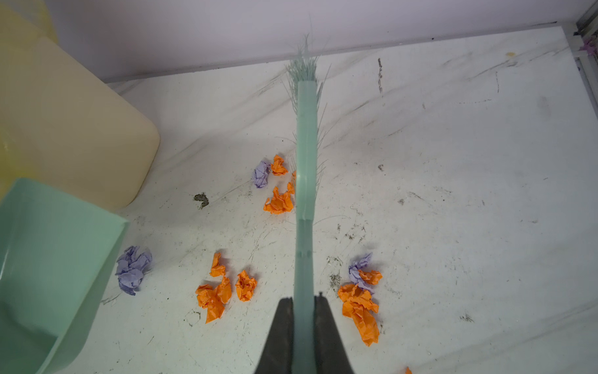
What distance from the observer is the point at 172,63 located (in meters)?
0.512

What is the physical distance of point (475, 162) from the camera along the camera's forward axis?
0.311 metres

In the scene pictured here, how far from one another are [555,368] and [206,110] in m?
0.598

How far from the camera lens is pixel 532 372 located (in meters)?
0.239

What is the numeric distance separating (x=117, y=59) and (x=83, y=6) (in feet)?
0.377

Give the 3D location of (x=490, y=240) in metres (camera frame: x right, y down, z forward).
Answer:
(0.243, 0.063, 0.281)

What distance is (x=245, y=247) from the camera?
0.348 metres

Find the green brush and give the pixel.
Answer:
[305,145]

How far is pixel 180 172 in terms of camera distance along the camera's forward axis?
416 mm

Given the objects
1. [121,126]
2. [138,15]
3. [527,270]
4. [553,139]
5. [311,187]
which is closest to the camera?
[311,187]

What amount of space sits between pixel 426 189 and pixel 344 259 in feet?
0.487

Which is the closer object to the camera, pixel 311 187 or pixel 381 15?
pixel 311 187

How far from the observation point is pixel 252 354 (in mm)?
302

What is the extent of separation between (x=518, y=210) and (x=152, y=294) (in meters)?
0.537

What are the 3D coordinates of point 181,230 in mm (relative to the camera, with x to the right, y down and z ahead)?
(-198, 69, 379)

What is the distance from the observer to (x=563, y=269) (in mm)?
257

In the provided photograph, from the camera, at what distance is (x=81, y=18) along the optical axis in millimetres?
429

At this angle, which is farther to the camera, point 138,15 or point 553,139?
point 138,15
